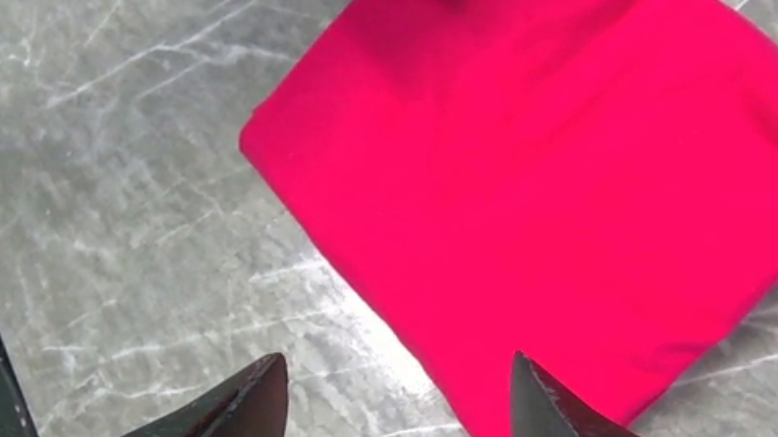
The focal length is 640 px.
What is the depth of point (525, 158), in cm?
31.1
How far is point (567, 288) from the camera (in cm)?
29.6
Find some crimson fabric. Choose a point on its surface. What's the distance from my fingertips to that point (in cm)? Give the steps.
Where the fingertips would meet: at (395, 371), depth: about 14.9 cm
Crimson fabric: at (553, 156), depth: about 30.7 cm
Ahead = object depth - fingertip depth = 30.7 - 14.9 = 15.8 cm
Right of the fingertips: about 7.0 cm
Down from the fingertips: about -8.3 cm
Total distance = sqrt(ahead^2 + right^2 + down^2) = sqrt(15.8^2 + 7.0^2 + (-8.3)^2) = 19.2 cm
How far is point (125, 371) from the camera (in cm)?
41.1
